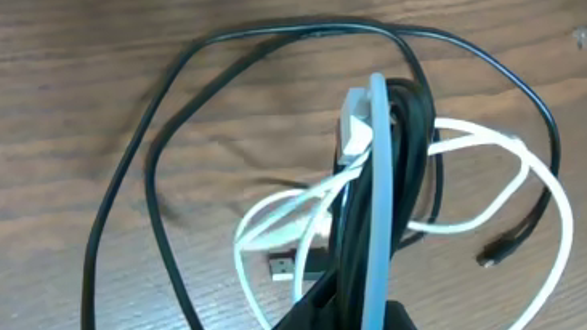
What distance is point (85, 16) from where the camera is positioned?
0.271 m

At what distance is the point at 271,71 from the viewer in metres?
0.293

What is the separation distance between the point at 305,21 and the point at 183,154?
0.102 metres

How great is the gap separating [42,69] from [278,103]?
0.117m

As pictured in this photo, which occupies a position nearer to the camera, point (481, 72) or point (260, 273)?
point (260, 273)

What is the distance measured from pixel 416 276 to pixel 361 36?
0.486ft

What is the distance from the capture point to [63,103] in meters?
0.267

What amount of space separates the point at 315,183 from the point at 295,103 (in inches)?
1.83

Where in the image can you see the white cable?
(563, 236)

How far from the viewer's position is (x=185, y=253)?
10.92 inches

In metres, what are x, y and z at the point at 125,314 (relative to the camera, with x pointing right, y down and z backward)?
(-0.082, 0.074, -0.269)

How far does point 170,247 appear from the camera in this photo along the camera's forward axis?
0.276 meters

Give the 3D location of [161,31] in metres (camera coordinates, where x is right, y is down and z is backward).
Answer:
(-0.069, -0.070, -0.280)

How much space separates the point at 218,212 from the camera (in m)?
0.283

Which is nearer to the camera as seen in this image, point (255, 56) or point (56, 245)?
point (56, 245)

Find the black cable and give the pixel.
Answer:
(300, 29)

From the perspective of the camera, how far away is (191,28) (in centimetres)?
28.4

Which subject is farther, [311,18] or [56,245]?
[311,18]

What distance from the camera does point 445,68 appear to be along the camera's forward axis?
0.321 metres
